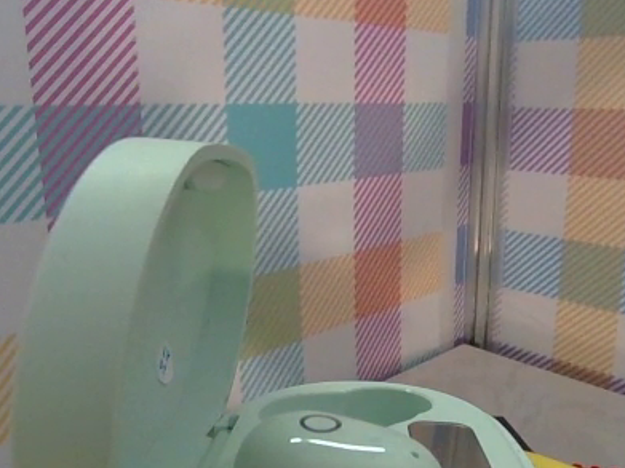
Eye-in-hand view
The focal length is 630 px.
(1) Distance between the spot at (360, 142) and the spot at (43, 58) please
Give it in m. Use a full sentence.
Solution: The Euclidean distance from the spot at (360, 142) to the spot at (43, 58) measures 0.359 metres.
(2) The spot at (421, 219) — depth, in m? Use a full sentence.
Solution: The distance from the camera to the spot at (421, 219) is 0.844 metres.
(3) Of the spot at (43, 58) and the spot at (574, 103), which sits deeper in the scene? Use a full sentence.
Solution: For the spot at (43, 58) versus the spot at (574, 103), the deeper object is the spot at (574, 103).
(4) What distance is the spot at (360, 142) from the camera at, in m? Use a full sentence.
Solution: From the viewpoint of this photo, the spot at (360, 142) is 0.741 metres away.
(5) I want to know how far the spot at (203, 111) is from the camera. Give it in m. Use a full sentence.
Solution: The range from the camera to the spot at (203, 111) is 0.595 metres.
